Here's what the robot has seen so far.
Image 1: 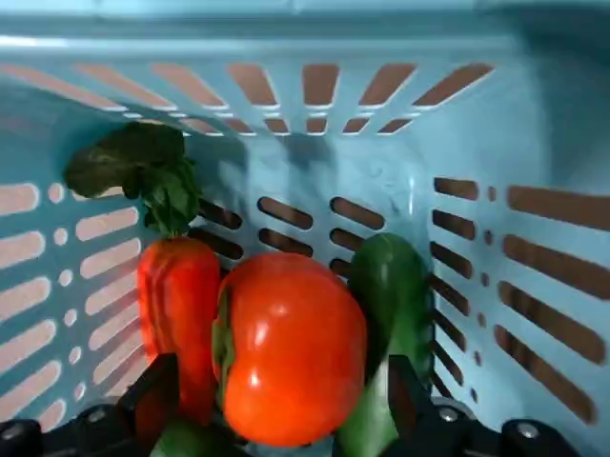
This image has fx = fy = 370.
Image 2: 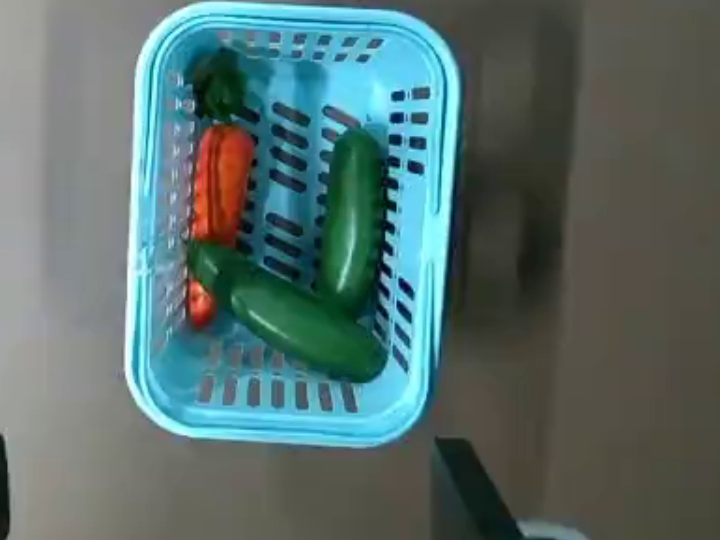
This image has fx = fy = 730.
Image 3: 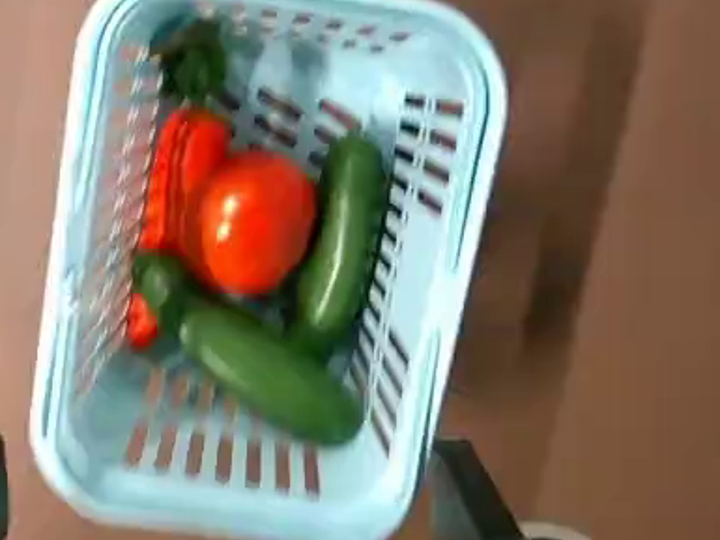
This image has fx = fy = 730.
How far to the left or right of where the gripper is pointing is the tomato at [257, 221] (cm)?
The left/right displacement of the tomato at [257, 221] relative to the tool tip is 0.3 centimetres right.

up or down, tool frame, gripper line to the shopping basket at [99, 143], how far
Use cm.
The up/down move of the end effector in its own frame that lines it up with the shopping basket at [99, 143] is 5.6 centimetres up.

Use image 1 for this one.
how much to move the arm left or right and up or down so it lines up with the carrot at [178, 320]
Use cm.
In the wrist camera view, aligning the jaws with the carrot at [178, 320] takes a move of 5.4 centimetres left and 0.8 centimetres up.

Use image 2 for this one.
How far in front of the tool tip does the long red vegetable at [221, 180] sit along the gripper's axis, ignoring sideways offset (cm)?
The approach-axis offset between the TCP and the long red vegetable at [221, 180] is 40.7 centimetres.

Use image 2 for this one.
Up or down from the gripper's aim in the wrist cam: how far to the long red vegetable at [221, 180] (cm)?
In the gripper's frame, the long red vegetable at [221, 180]'s up/down displacement from the approach line is 1.7 centimetres up.

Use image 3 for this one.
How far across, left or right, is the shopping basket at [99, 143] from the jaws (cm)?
The left/right gap between the gripper fingers and the shopping basket at [99, 143] measures 7.0 centimetres left.

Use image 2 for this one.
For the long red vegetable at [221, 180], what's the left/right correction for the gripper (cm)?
Laterally, the long red vegetable at [221, 180] lies away from the gripper tips by 2.6 centimetres left.

